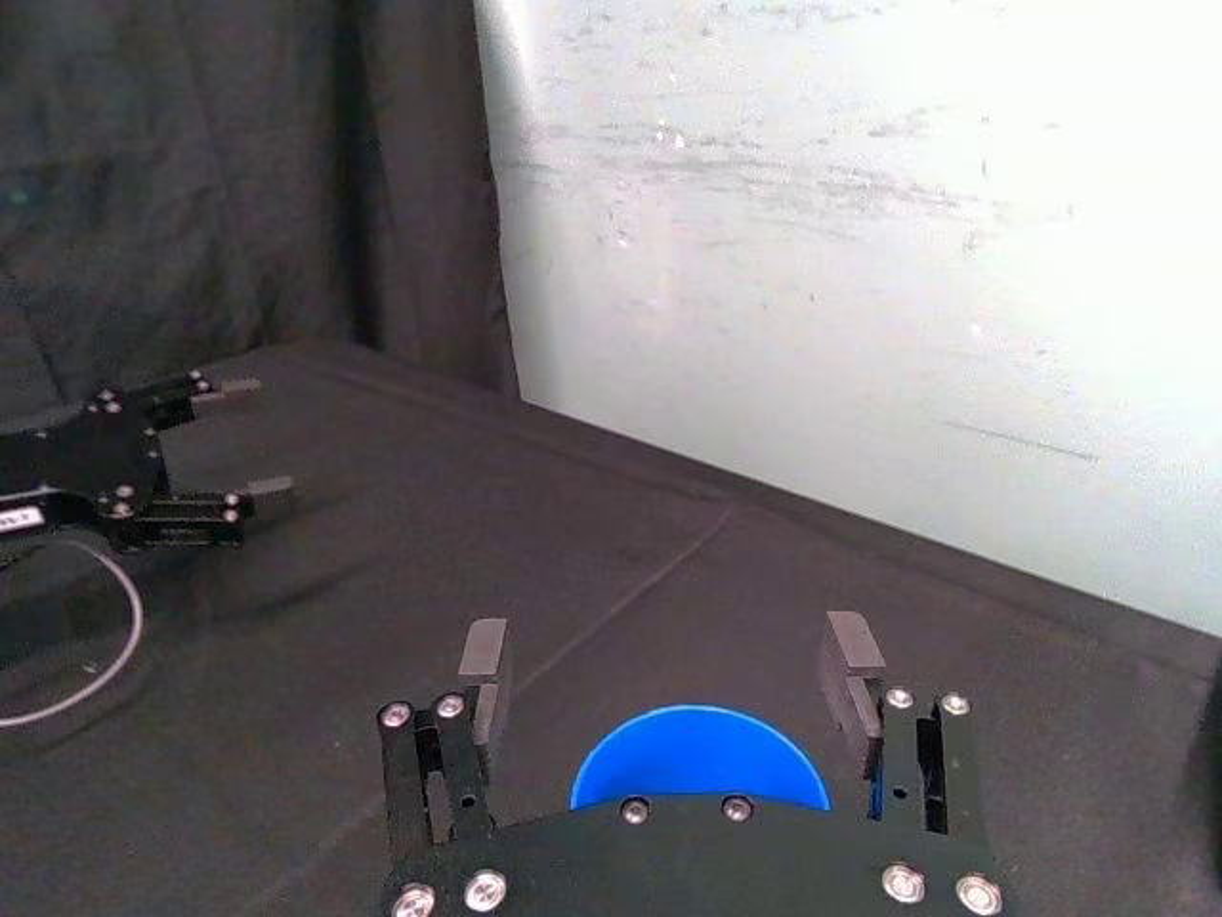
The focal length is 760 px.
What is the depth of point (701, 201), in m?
0.765
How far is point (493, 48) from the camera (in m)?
0.881
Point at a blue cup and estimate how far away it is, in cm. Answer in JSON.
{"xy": [699, 757], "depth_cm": 21.9}
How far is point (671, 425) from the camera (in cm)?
91.7
